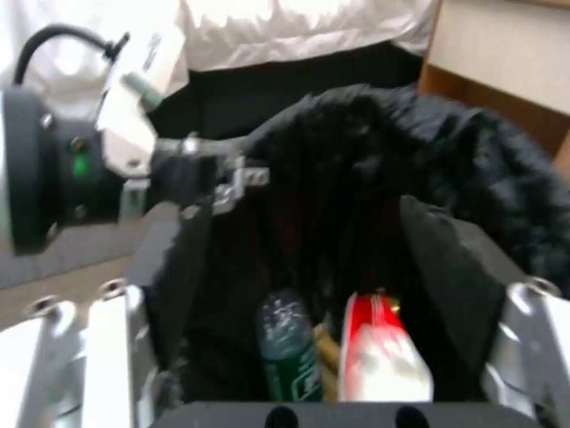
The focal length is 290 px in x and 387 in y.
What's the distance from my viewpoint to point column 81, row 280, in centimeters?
63.5 centimeters
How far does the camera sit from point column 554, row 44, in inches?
24.8 inches
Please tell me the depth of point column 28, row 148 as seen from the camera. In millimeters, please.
141 millimeters
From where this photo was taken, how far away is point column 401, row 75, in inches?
36.0 inches
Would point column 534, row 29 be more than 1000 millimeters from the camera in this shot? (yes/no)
No
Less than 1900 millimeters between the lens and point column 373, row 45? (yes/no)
Yes
